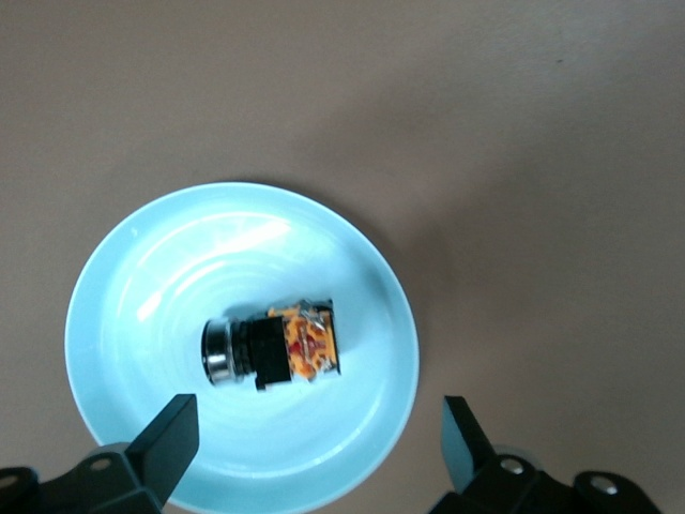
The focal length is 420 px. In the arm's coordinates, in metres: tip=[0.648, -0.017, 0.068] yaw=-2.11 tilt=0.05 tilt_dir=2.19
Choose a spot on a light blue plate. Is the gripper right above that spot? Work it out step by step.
Light blue plate: at (118, 278)
Going straight down, the gripper lands at: (326, 375)
Offset right in the picture ≈ -0.109 m
Offset up in the picture ≈ 0.048 m
Picture right, in the arm's axes = (cos(yaw), sin(yaw)) = (cos(-2.11), sin(-2.11)) = (-0.513, -0.858)
Picture up, in the arm's axes = (-sin(yaw), cos(yaw)) = (0.858, -0.513)
Move = offset right × picture right + offset up × picture up = -0.109 × (-0.513, -0.858) + 0.048 × (0.858, -0.513) = (0.097, 0.069) m
New position = tip + move = (0.648, -0.017) + (0.097, 0.069) = (0.745, 0.052) m
Distance to move = √(0.097² + 0.069²) = 0.119 m
Lined up (within 0.02 m)? 0.119 ≥ 0.02, so no
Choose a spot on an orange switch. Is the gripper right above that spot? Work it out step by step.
Orange switch: at (278, 346)
Going straight down, the gripper lands at: (326, 375)
Offset right in the picture ≈ -0.022 m
Offset up in the picture ≈ 0.016 m
Picture right, in the arm's axes = (cos(yaw), sin(yaw)) = (cos(-2.11), sin(-2.11)) = (-0.513, -0.858)
Picture up, in the arm's axes = (-sin(yaw), cos(yaw)) = (0.858, -0.513)
Move = offset right × picture right + offset up × picture up = -0.022 × (-0.513, -0.858) + 0.016 × (0.858, -0.513) = (0.025, 0.011) m
New position = tip + move = (0.648, -0.017) + (0.025, 0.011) = (0.673, -0.006) m
Distance to move = √(0.025² + 0.011²) = 0.027 m
Lined up (within 0.02 m)? 0.027 ≥ 0.02, so no
